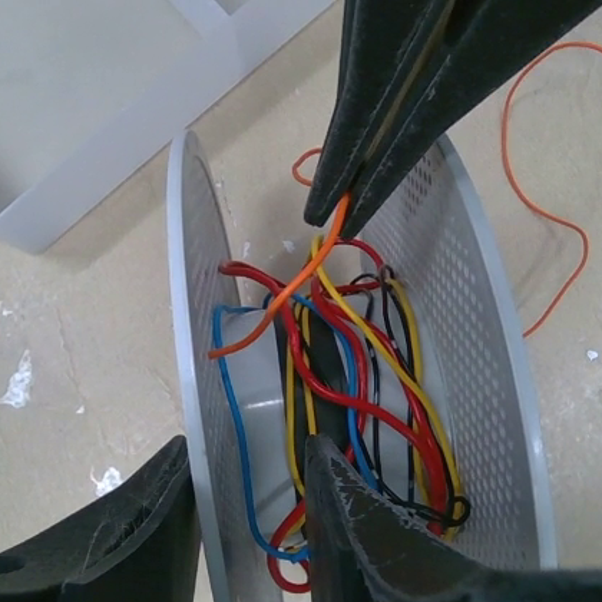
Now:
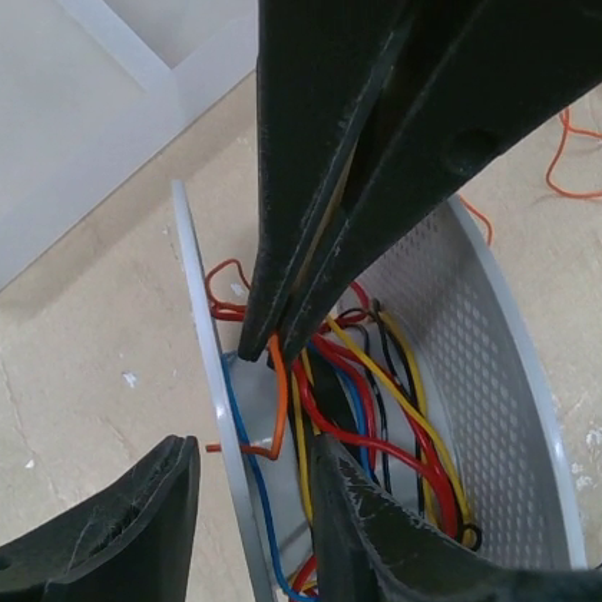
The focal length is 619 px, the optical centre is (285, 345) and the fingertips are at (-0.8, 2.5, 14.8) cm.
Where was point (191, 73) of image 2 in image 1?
[250, 19]
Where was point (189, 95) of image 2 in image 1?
[248, 43]
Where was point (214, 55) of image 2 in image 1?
[274, 0]
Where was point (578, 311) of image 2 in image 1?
out of view
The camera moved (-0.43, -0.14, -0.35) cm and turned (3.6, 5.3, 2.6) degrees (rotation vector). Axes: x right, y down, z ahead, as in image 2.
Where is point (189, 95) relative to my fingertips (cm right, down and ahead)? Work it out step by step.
Match in image 1: (248, 43)
Lens distortion: small
Without the rotation = (248, 43) rotated by (-3.6, -5.3, -2.6) degrees = (179, 90)
Parallax in x = 179 − 189 = -10 px
Pixels from centre = 179 − 285 = -106 px
Depth = (focal length × move right − pixels from centre × move ahead) ÷ parallax = (619 × (-0.43) − (-106) × (-0.35)) ÷ (-10) = (-266.17 − 37.1) ÷ (-10) = -303.27 ÷ (-10) = 30.3 cm
Right of the camera = (x − centre x) × depth ÷ focal length = (189 − 285) × 30.3 ÷ 619 = -4.7 cm
Down from the camera = (y − centre y) × depth ÷ focal length = (95 − 345) × 30.3 ÷ 619 = -12.2 cm
Offset = (right, down, depth) − fingertips = (-4.7, -12.2, 30.3) − (-0.8, 2.5, 14.8) = (-3.9, -14.7, 15.5) cm
Between the fingers? no
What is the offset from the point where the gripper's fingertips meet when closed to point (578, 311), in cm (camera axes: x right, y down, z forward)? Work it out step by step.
Match in image 1: out of view, so can't triangulate
Depth ≈ 33.6 cm
Right of the camera = (x − centre x) × depth ÷ focal length = (578 − 285) × 33.6 ÷ 619 = 15.9 cm
Down from the camera = (y − centre y) × depth ÷ focal length = (311 − 345) × 33.6 ÷ 619 = -1.8 cm
Offset = (right, down, depth) − fingertips = (15.9, -1.8, 33.6) − (-0.8, 2.5, 14.8) = (16.7, -4.3, 18.8) cm
Between the fingers? no
